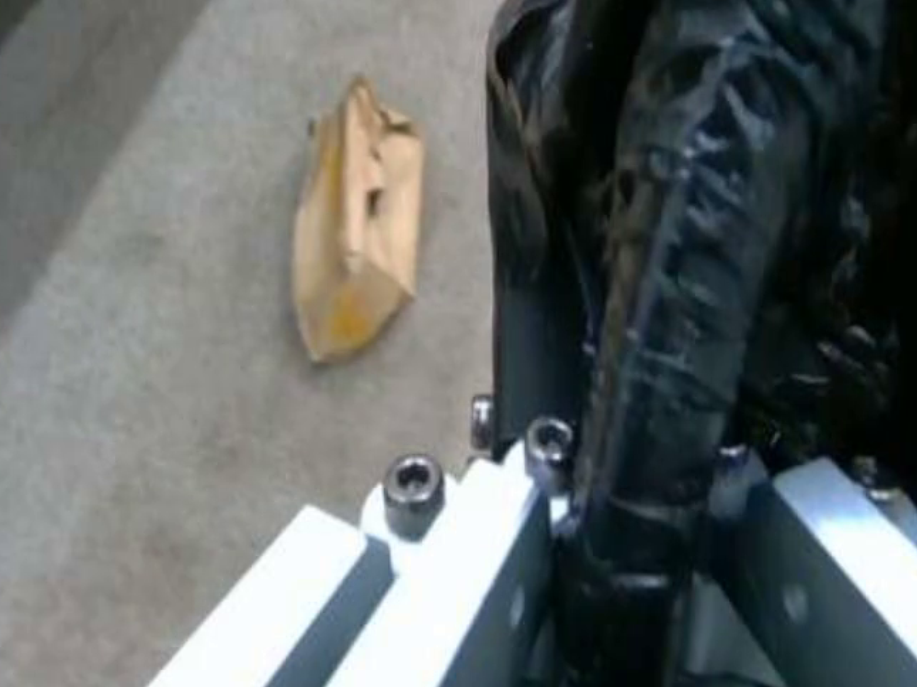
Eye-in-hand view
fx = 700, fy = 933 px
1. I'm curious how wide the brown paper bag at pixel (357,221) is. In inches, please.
3.9 in
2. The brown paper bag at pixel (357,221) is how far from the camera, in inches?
20.9 in
